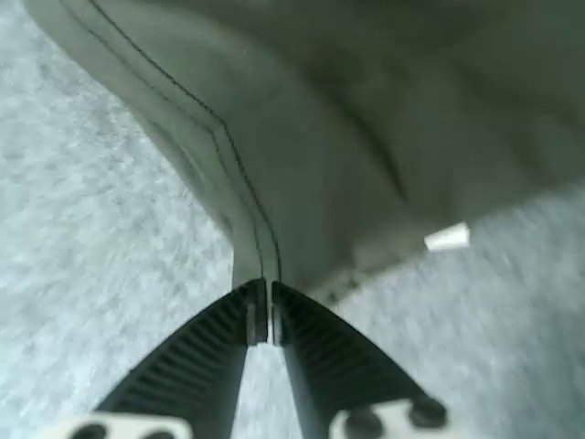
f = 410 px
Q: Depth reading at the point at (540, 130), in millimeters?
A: The point at (540, 130) lies at roughly 138 mm from the camera.
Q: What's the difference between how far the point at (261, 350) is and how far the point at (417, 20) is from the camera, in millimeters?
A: The extra depth of the point at (261, 350) over the point at (417, 20) is 44 mm.
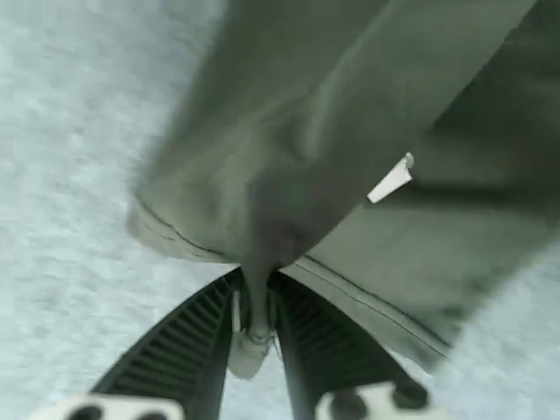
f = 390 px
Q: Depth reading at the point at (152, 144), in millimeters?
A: The point at (152, 144) lies at roughly 203 mm from the camera.
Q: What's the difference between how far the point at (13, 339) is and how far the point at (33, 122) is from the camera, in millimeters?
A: The extra depth of the point at (13, 339) over the point at (33, 122) is 49 mm.
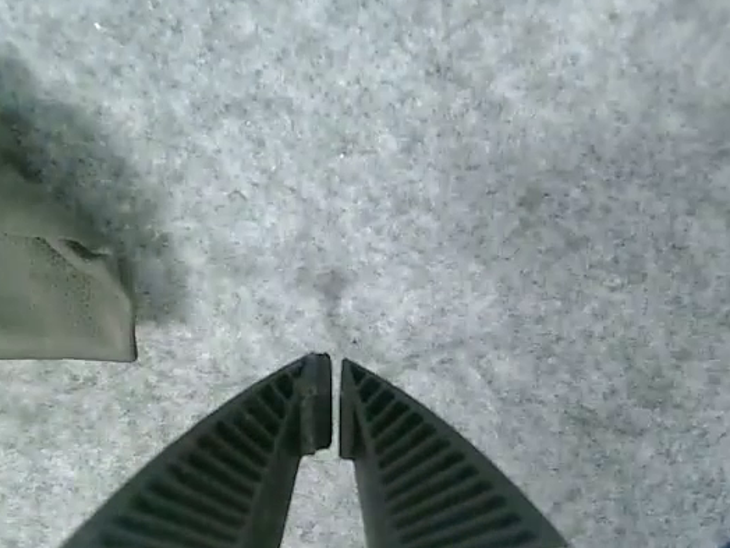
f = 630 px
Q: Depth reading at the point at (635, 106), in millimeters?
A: The point at (635, 106) lies at roughly 165 mm from the camera.
